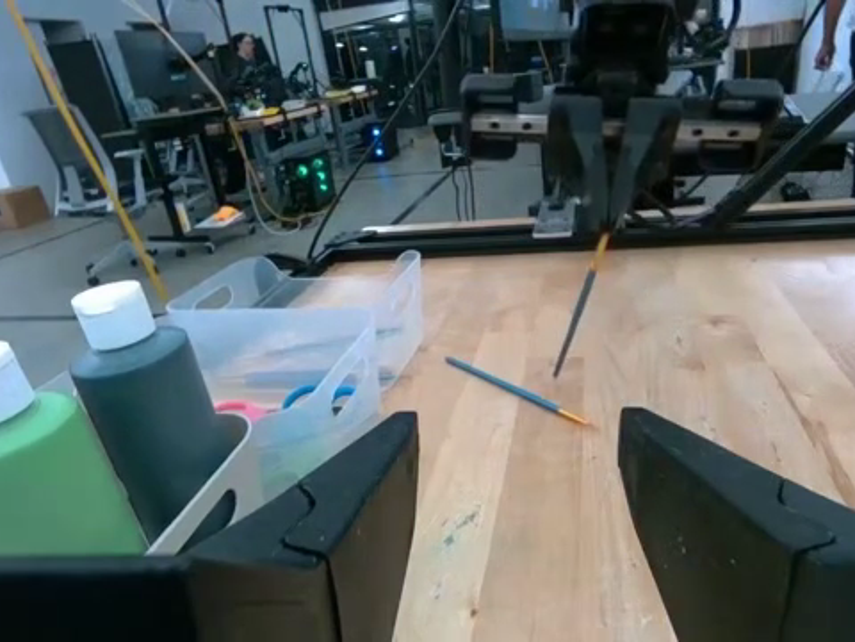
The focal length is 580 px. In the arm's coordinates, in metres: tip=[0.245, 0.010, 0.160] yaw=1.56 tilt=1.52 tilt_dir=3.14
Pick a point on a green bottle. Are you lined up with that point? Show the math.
Green bottle: pixel (15, 469)
Spot straight below the gripper: below the image
Offset right in the image ≈ -0.166 m
Offset up in the image ≈ 0.063 m
Image right, in the arm's axes = (cos(yaw), sin(yaw)) = (cos(1.56), sin(1.56)) = (0.011, 1.000)
Image up, in the arm's axes = (-sin(yaw), cos(yaw)) = (-1.000, 0.011)
Move = offset right * image right + offset up * image up = -0.166 * (0.011, 1.000) + 0.063 * (-1.000, 0.011) = (-0.065, -0.165) m
Target = tip + move = (0.245, 0.010) + (-0.065, -0.165) = (0.180, -0.155) m
Distance to move = sqrt((-0.065)^2 + (-0.165)^2) = 0.177 m
Lined up (within 0.02 m)? 0.177 >= 0.02, so no
